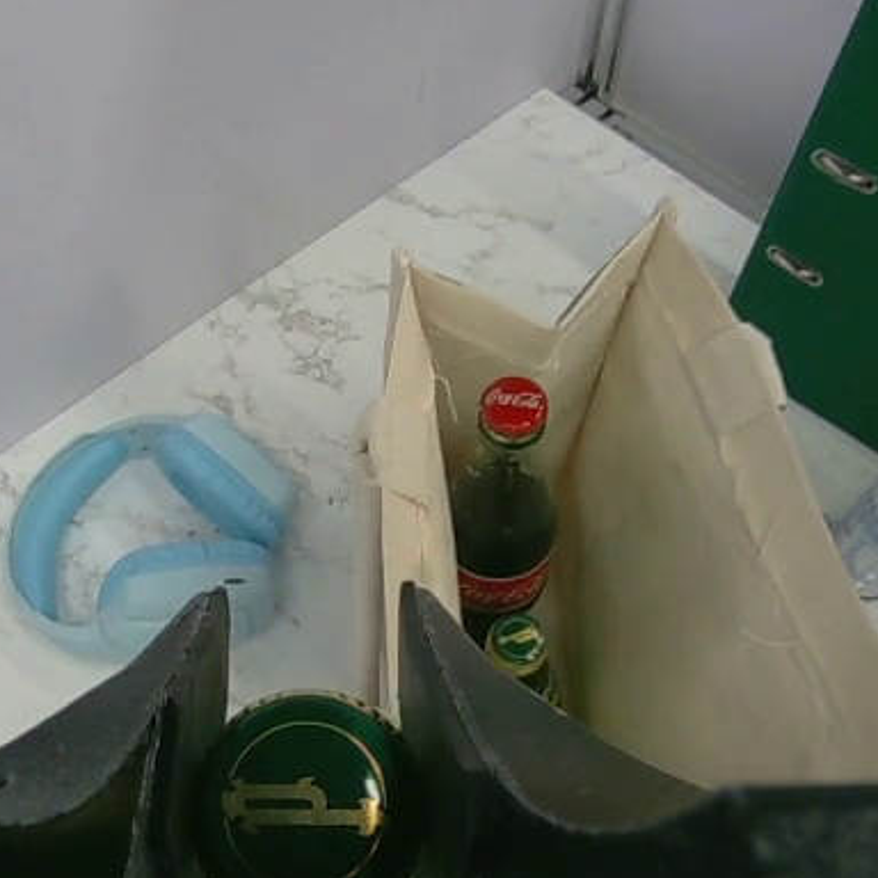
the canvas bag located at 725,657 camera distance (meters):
0.369
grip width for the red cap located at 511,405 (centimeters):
2.7
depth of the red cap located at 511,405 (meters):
0.363
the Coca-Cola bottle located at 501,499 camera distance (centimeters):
41.2
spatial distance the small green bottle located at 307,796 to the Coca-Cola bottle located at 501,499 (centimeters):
32.3
